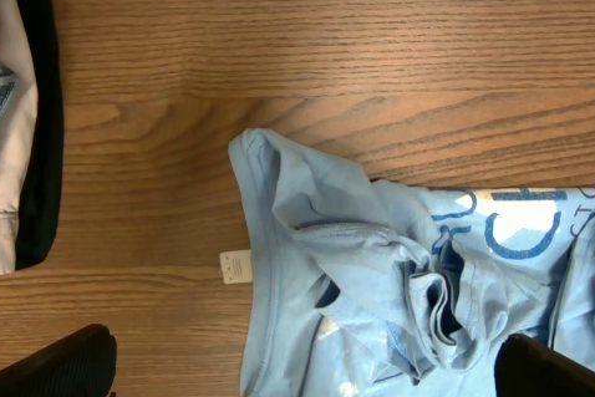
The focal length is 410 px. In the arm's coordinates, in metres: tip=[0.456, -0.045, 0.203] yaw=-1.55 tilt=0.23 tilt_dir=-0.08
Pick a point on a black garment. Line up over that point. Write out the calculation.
Black garment: at (40, 197)
Going straight down, the gripper lands at: (301, 194)
Gap right in the image ≈ -0.179 m
Gap up in the image ≈ -0.004 m
Image right, in the arm's axes = (cos(yaw), sin(yaw)) = (cos(-1.55), sin(-1.55)) = (0.021, -1.000)
Image up, in the arm's axes = (-sin(yaw), cos(yaw)) = (1.000, 0.021)
Move = gap right × image right + gap up × image up = -0.179 × (0.021, -1.000) + (-0.004) × (1.000, 0.021) = (-0.008, 0.179) m
New position = tip + move = (0.456, -0.045) + (-0.008, 0.179) = (0.448, 0.134) m
Length of the move = √((-0.008)² + 0.179²) = 0.179 m
Already lined up (within 0.02 m)? 0.179 ≥ 0.02, so no
